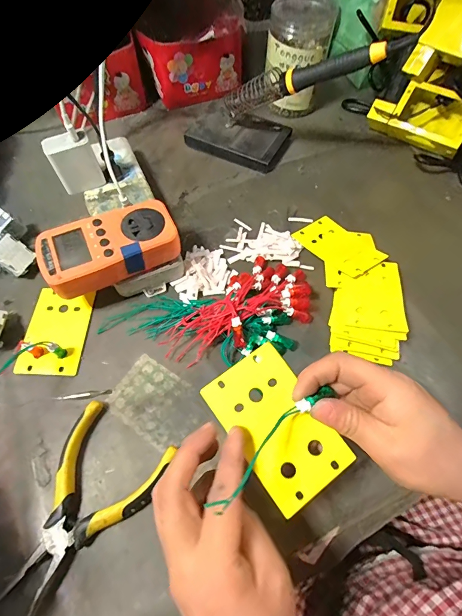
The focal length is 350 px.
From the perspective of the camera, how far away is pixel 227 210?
0.441 meters

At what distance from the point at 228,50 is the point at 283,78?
0.549ft

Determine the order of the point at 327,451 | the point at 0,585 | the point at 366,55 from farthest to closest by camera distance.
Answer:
the point at 366,55 > the point at 0,585 > the point at 327,451

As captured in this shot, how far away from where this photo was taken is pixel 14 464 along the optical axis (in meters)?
0.293

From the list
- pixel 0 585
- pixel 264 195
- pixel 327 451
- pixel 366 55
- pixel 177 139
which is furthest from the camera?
pixel 177 139

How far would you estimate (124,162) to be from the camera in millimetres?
438

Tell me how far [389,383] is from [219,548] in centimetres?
13.6

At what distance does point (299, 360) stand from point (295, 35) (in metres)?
0.423

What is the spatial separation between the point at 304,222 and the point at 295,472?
29.6 cm

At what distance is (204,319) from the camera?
1.118 feet

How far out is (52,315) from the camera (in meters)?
0.360

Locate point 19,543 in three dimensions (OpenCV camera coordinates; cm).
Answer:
(-16.1, 18.0, 26.6)

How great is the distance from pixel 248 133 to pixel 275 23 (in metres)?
0.134

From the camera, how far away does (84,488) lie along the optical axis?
0.935 ft

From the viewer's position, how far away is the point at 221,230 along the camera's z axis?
1.389ft

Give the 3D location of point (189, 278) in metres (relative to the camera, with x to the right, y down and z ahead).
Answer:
(-0.045, -0.032, 0.380)

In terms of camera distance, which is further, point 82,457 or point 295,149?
point 295,149

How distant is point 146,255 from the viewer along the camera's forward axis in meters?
0.331

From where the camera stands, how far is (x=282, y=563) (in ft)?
0.650

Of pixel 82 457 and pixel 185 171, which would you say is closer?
pixel 82 457

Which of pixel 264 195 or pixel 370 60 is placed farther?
pixel 264 195

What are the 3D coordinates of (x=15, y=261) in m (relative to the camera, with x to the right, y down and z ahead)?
(-0.229, -0.049, 0.370)

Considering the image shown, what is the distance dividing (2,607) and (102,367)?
0.609 feet
